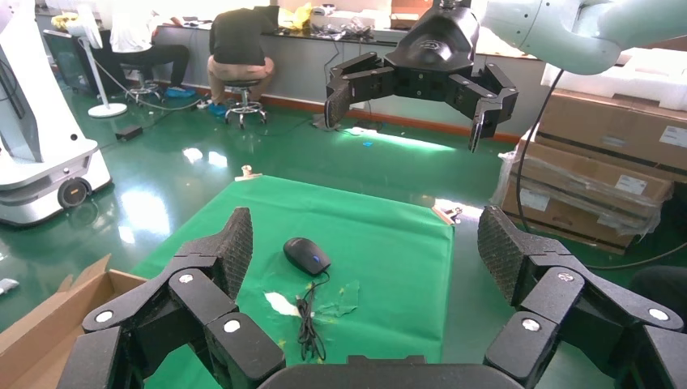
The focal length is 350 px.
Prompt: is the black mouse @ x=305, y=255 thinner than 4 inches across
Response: Yes

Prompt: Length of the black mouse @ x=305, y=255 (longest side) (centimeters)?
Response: 9.8 centimeters

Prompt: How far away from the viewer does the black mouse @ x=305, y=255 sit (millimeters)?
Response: 679 millimeters

